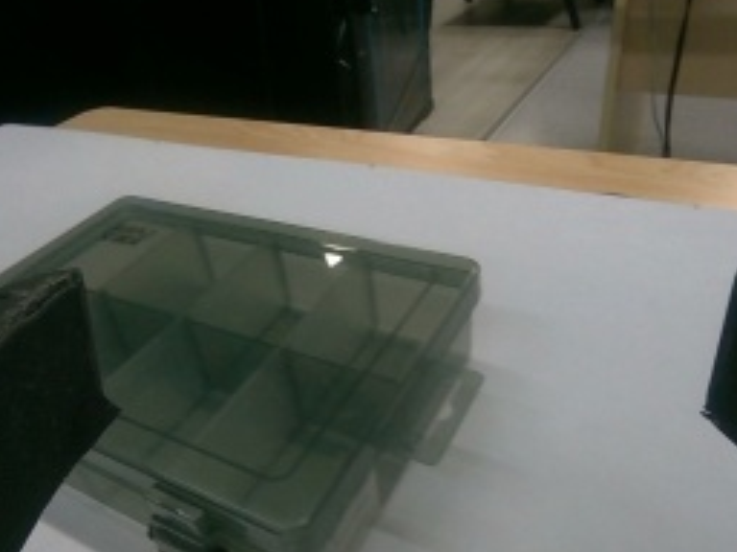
Determine whether the spot at (545, 30) is located at a distance greater than 6 m from the camera.
Answer: No.
Guess how far the spot at (352, 110) is from the lens.
Answer: Approximately 1.66 m.
Give an estimate of the distance between the spot at (456, 50) and the spot at (545, 30).
Answer: Approximately 0.49 m.
Which sits in front relative to the camera, the spot at (303, 337) or the spot at (456, 50)?
Answer: The spot at (303, 337).
So how far away from us is the spot at (30, 179) in this picture?
Answer: Approximately 0.48 m.
What is the depth value of the spot at (588, 478)?
Answer: Approximately 0.21 m.
depth from camera for the spot at (418, 90)
Answer: Approximately 2.21 m.
